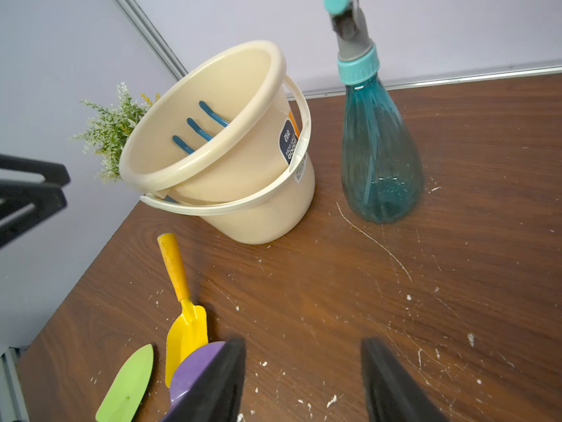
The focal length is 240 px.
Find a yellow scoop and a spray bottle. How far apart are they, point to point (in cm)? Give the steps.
Yellow scoop: at (187, 337), depth ≈ 33.2 cm
Spray bottle: at (381, 159), depth ≈ 24.2 cm
Offset in the image plane ≈ 31.8 cm
Depth offset = 33.2 − 24.2 = 9.0 cm
Distance = √(offset in the image plane² + depth offset²) = √(31.8² + 9.0²) = 33.0 cm
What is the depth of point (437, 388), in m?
0.206
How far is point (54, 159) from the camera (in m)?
0.525
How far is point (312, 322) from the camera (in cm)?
27.8
